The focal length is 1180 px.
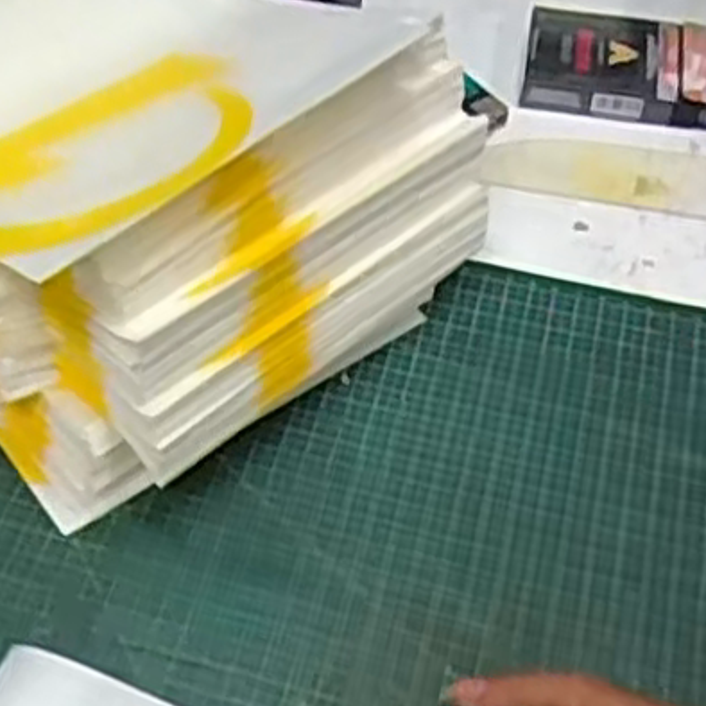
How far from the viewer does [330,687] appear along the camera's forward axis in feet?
1.305

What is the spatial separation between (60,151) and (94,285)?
0.235ft

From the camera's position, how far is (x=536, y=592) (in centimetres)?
42.2

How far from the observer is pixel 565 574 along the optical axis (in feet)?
1.403

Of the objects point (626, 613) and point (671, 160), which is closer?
point (626, 613)

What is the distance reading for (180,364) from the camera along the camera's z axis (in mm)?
398

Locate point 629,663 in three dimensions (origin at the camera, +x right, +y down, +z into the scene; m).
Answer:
(0.093, 0.105, 0.408)

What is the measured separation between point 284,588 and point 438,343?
0.128 m

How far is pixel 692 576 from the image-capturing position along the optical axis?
429 millimetres

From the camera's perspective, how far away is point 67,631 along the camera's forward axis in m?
0.406

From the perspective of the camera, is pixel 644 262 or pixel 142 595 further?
pixel 644 262

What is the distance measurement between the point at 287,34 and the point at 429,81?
0.226 feet

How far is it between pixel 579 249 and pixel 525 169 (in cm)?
5.2

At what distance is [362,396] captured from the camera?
47.2 centimetres

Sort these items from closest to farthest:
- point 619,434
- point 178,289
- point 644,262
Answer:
point 178,289 → point 619,434 → point 644,262

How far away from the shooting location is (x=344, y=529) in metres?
0.434

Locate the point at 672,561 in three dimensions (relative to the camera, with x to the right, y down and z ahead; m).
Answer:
(0.114, 0.074, 0.433)

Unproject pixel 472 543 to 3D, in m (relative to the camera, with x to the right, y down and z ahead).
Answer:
(0.043, 0.069, 0.432)

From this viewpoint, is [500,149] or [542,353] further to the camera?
[500,149]

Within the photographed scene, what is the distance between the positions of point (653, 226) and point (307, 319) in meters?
0.192

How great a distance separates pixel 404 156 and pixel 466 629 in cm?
17.7

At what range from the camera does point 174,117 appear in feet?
1.397

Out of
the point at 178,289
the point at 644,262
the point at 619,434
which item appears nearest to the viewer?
the point at 178,289
